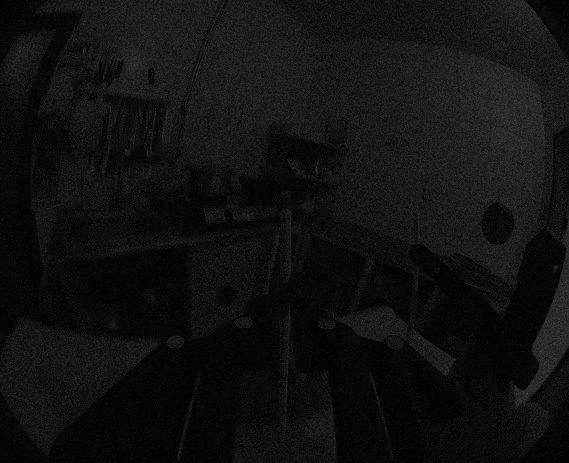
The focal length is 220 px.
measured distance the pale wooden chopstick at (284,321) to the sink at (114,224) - 104 cm
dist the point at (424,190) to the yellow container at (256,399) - 184 cm
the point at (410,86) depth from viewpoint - 144 cm
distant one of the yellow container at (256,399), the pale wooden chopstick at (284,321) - the yellow container
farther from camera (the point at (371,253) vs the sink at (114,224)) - the point at (371,253)
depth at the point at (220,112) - 136 cm
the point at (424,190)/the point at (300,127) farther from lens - the point at (300,127)
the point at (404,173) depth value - 161 cm
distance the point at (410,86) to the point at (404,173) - 84 cm
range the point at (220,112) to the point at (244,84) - 33 cm
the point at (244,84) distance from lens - 141 cm
